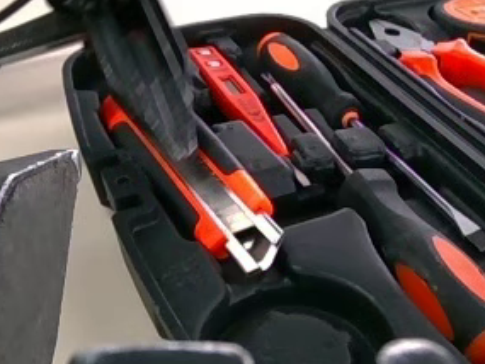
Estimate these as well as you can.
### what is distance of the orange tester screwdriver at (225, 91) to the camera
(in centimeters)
31.1 cm.

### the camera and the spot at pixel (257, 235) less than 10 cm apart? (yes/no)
No.

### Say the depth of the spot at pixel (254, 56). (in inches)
13.8 in.

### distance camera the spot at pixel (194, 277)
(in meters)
0.224 m.

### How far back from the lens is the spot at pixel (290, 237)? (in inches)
9.5 in.

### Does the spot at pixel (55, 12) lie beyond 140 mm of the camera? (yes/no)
Yes.

